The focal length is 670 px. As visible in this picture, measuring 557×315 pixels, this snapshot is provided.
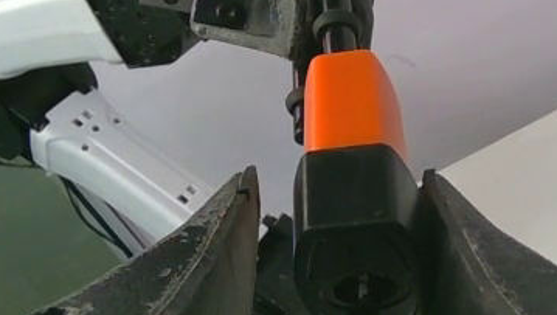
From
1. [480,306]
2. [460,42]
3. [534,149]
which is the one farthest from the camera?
[460,42]

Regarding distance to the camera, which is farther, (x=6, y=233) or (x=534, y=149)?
(x=6, y=233)

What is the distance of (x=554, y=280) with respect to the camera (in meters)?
0.087

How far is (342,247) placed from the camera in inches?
4.40

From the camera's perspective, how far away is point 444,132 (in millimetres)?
817

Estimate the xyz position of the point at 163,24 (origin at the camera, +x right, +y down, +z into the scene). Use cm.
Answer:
(-5.9, -7.0, 35.4)

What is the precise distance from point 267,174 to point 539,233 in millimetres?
372

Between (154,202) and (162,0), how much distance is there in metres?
0.312

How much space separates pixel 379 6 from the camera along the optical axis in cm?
75.3

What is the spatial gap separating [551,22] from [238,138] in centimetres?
40.2

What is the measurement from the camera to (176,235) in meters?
0.107

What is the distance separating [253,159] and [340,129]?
732 millimetres

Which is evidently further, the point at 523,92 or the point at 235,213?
the point at 523,92

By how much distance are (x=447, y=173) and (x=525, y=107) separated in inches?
5.61

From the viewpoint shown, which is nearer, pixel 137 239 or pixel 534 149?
pixel 534 149

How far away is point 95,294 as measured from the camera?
0.088 m

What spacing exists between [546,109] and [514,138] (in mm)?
102

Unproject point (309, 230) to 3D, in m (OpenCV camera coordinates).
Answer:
(0.005, 0.012, 0.111)

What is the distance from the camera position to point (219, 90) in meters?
0.811

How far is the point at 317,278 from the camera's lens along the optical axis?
0.117 m

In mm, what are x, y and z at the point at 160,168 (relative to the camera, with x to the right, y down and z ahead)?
(-90, 7, 534)

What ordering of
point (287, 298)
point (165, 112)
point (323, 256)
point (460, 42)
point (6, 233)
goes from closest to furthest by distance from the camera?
point (323, 256), point (287, 298), point (460, 42), point (165, 112), point (6, 233)

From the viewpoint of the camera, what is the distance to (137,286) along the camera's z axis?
8.9cm
